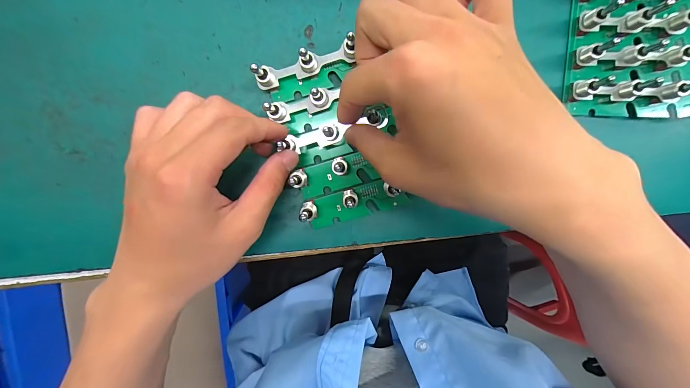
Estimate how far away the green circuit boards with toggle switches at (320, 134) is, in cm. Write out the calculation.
Edges: (303, 47), (359, 217)
Actual size ~ 13.4 cm
Size in pixels = sqrt((359 - 303)**2 + (217 - 47)**2) = 179 px
Focal length ~ 310 px
Distance from the camera = focal length * actual size / size in pixels = 310 * 13.4 / 179 = 23.2 cm
